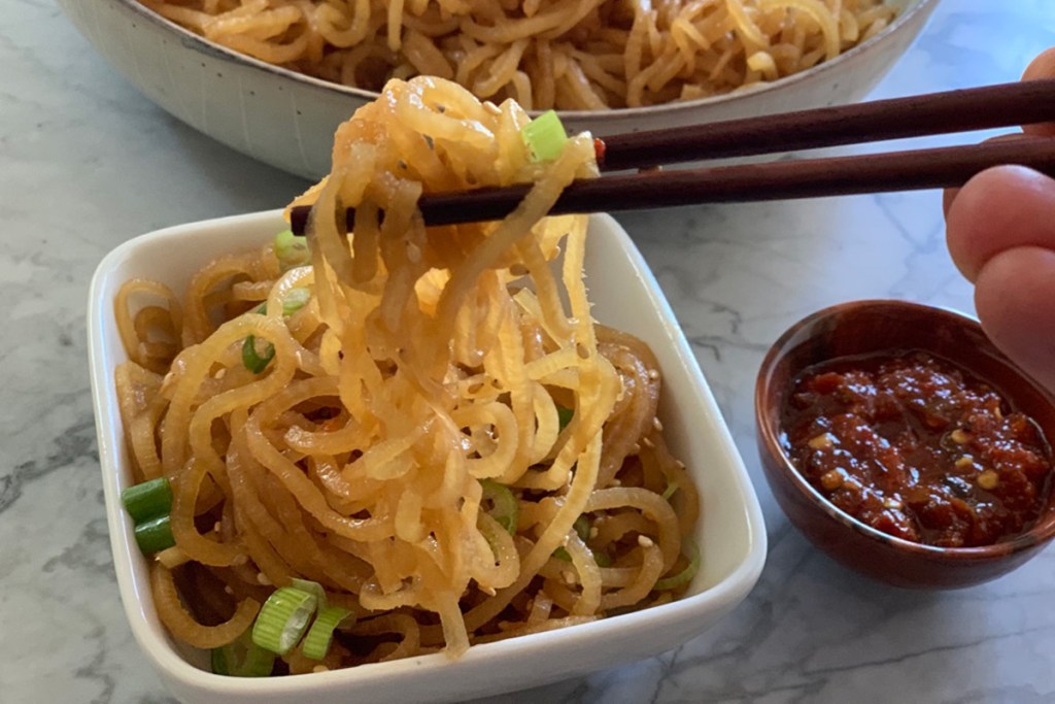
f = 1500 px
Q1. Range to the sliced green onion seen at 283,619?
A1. Close to 27.9 centimeters.

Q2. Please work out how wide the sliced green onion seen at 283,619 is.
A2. Around 0.9 centimeters across.

